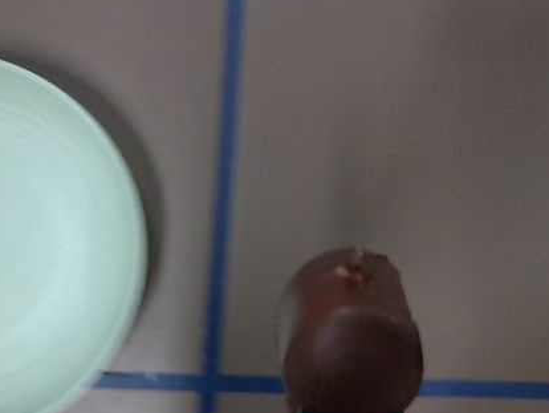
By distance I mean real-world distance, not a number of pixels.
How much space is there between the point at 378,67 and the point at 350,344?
0.765 ft

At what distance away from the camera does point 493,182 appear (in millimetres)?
337

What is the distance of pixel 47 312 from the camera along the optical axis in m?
0.33

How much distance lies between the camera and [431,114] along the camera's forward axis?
33.4 cm

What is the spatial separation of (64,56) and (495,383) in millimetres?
297

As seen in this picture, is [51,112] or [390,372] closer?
[390,372]

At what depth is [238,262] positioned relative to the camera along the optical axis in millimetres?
337

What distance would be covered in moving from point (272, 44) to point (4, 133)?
5.85 inches

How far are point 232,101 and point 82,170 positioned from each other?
0.09 metres

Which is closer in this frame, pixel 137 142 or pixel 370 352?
pixel 370 352

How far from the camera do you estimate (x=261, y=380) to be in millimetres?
342

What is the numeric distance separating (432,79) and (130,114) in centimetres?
16.5

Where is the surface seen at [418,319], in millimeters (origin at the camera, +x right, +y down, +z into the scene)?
(81, 63, 342)

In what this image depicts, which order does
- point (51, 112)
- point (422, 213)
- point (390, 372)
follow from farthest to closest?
point (422, 213)
point (51, 112)
point (390, 372)

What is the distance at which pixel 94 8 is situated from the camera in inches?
12.86

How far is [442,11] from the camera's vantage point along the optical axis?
331mm

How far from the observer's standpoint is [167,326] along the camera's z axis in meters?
0.34

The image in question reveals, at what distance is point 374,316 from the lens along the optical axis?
129mm

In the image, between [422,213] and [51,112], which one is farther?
[422,213]

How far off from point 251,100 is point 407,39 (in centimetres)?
9.2

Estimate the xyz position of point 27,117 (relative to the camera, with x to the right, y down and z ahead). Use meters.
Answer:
(-0.129, -0.046, 0.324)

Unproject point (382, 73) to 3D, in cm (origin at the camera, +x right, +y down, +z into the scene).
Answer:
(5.9, -7.3, 33.2)

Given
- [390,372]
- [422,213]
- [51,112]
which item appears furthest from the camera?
[422,213]
